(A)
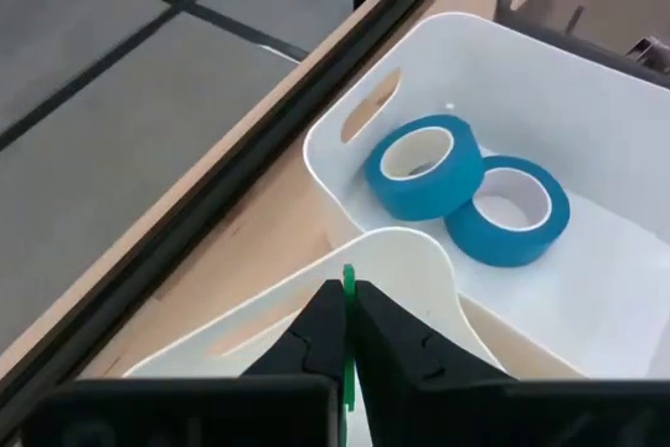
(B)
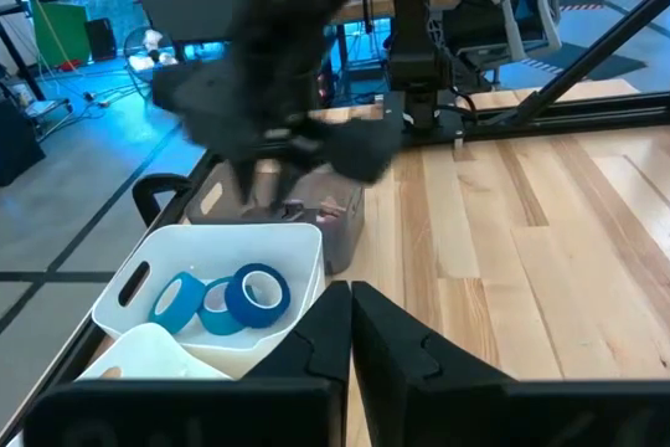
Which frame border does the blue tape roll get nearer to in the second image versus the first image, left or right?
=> Left
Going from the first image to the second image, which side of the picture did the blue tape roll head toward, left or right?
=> Left
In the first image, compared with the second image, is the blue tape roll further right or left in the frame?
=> Right
